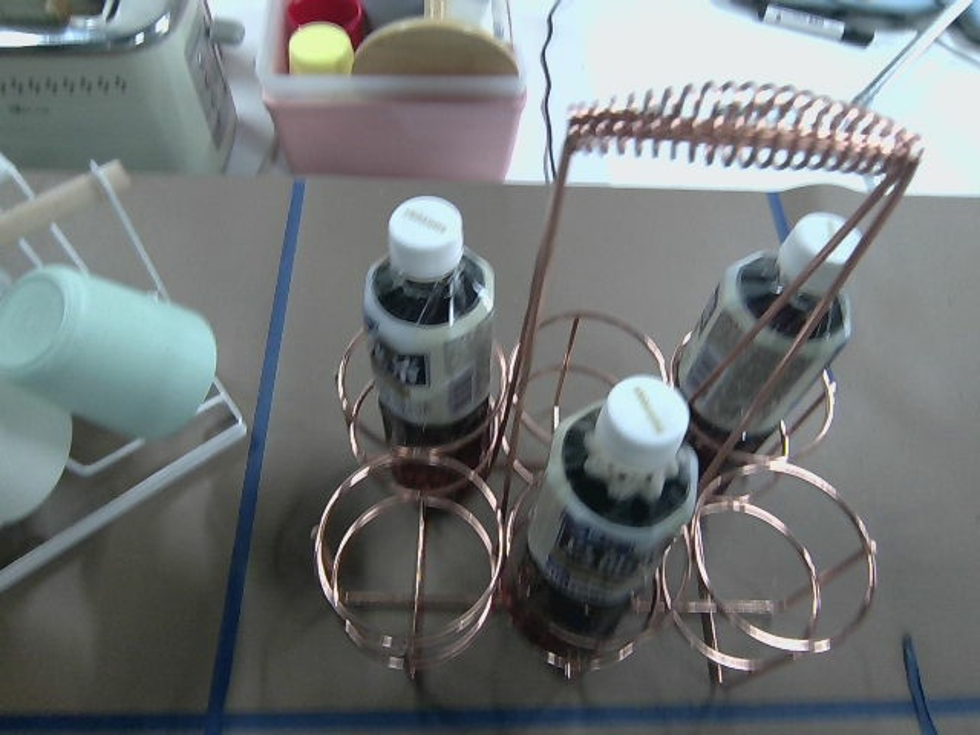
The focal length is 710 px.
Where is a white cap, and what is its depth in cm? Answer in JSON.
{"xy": [426, 222], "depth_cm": 28.9}
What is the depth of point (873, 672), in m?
0.419
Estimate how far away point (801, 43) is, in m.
0.890
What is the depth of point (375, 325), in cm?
31.3
